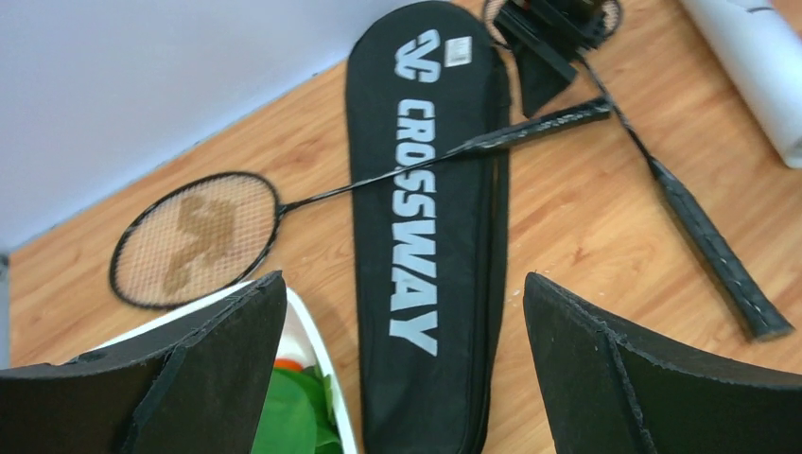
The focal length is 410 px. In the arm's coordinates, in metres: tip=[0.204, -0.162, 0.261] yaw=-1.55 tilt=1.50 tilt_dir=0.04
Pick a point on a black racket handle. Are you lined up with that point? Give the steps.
Black racket handle: at (770, 326)
Where the gripper would land if lowered straight down: (466, 410)
Error right in the image ≈ 0.244 m
Error up in the image ≈ 0.052 m
Image right, in the arm's axes = (cos(yaw), sin(yaw)) = (cos(-1.55), sin(-1.55)) = (0.021, -1.000)
Image up, in the arm's axes = (-sin(yaw), cos(yaw)) = (1.000, 0.021)
Move = error right * image right + error up * image up = 0.244 * (0.021, -1.000) + 0.052 * (1.000, 0.021) = (0.057, -0.243) m
Goal = tip + move = (0.204, -0.162) + (0.057, -0.243) = (0.261, -0.405) m
Distance to move = sqrt(0.057^2 + (-0.243)^2) = 0.250 m
Lined up (within 0.02 m)? 0.250 >= 0.02, so no
